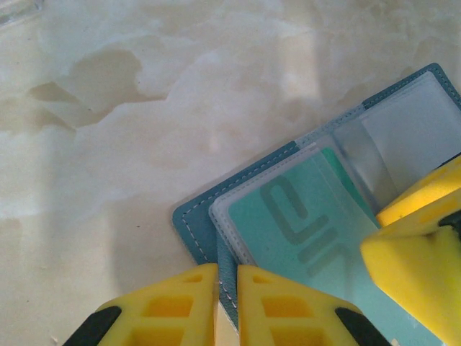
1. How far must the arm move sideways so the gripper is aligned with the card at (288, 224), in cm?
2.1 centimetres to the right.
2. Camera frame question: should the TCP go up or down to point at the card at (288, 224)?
Up.
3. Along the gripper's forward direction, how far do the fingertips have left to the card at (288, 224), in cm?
1.3 centimetres.
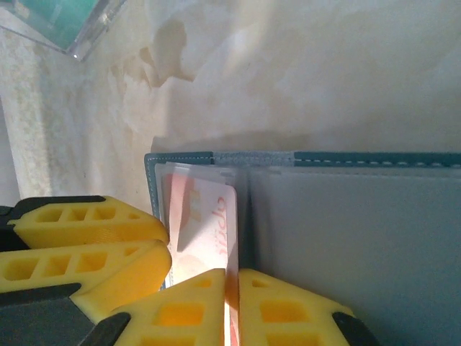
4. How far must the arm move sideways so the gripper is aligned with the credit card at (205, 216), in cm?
1.0 centimetres to the left.
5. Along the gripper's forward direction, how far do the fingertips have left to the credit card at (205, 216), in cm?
2.5 centimetres.
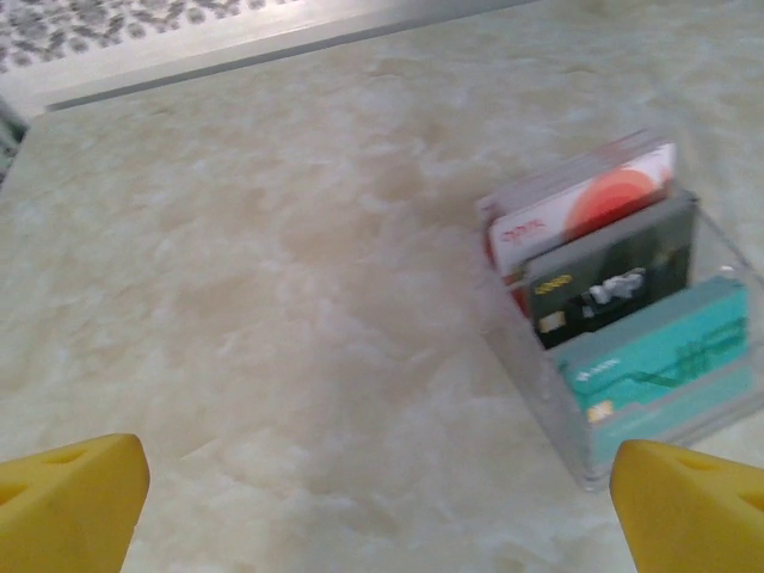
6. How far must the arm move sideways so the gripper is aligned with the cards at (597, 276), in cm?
9.8 centimetres to the right.
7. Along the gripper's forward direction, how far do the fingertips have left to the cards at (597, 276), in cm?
12.1 centimetres.
